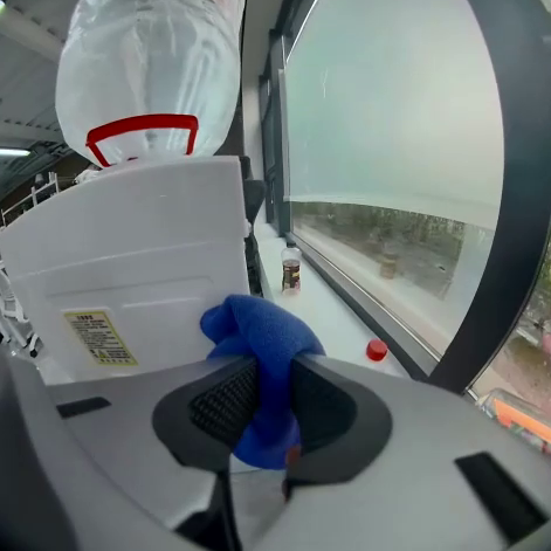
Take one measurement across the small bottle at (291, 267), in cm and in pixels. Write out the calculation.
Actual size: about 20.7 cm
Endpoints: (291, 246), (291, 291)
Apparent size = 291 - 246 = 45 px
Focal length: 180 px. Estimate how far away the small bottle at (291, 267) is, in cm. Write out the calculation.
Depth = focal length * actual size / apparent size = 180 * 20.7 / 45 = 82.8 cm
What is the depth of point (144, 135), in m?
0.115
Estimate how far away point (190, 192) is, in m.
0.094
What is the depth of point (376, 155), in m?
0.504
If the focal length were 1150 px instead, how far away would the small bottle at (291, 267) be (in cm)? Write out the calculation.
Depth = focal length * actual size / apparent size = 1150 * 20.7 / 45 = 529.0 cm
